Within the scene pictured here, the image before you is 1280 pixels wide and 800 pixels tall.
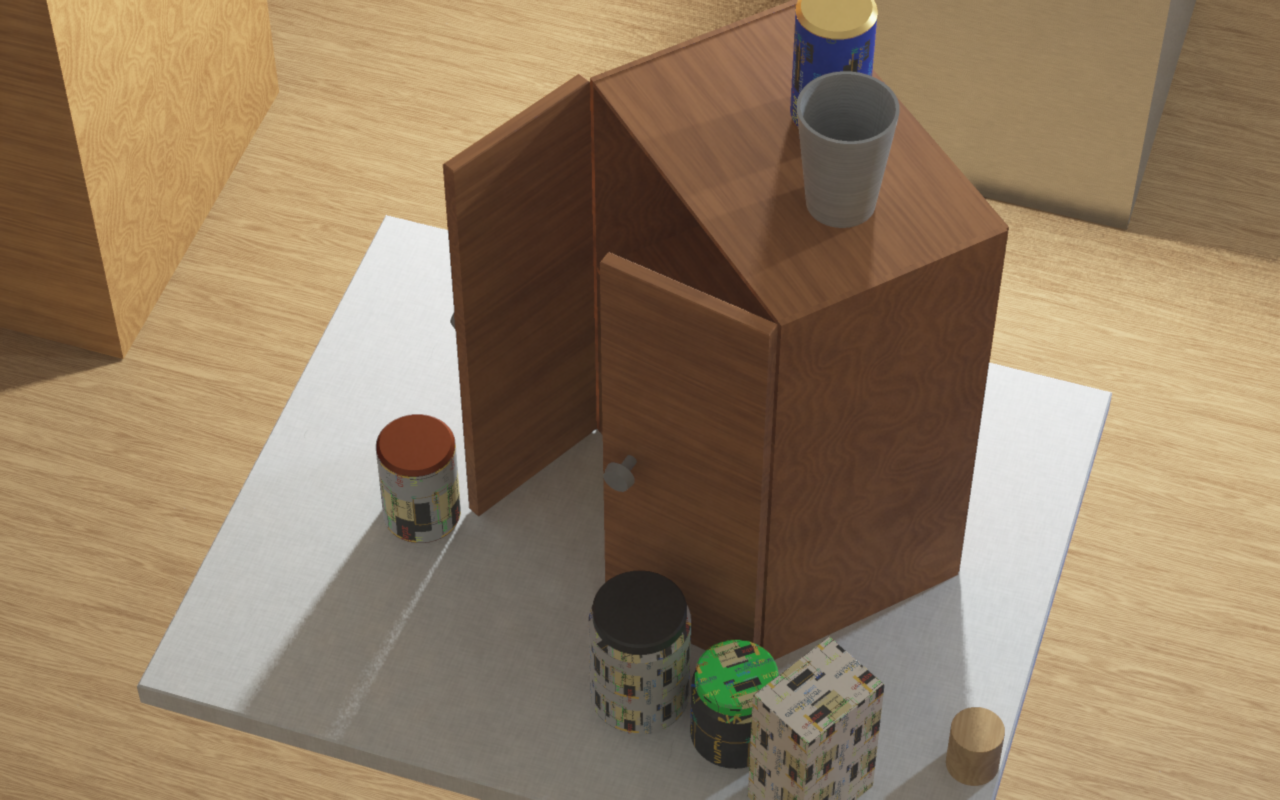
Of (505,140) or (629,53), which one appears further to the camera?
(629,53)

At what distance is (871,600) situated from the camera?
2.640 metres

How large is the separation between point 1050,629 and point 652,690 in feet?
3.320

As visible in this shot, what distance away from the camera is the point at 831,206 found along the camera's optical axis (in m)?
2.307

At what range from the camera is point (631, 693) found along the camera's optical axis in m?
2.520

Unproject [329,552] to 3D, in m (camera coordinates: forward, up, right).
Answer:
(2.706, -0.144, -0.292)

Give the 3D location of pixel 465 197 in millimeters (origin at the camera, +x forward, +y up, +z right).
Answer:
(2402, 169, -146)

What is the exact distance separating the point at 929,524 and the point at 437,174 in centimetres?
146.0

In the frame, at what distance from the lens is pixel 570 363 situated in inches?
105.80

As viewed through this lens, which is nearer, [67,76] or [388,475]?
[388,475]

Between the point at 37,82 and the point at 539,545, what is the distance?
38.87 inches

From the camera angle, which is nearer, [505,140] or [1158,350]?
[505,140]

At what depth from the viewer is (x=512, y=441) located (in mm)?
2693

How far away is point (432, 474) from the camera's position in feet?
8.641

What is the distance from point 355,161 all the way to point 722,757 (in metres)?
1.579

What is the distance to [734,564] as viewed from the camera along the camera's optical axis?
250.7 centimetres

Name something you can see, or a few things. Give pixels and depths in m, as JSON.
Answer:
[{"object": "cup", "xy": [845, 144], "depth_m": 2.237}, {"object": "jar", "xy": [639, 652], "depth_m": 2.476}]

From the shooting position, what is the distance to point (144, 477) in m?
3.557
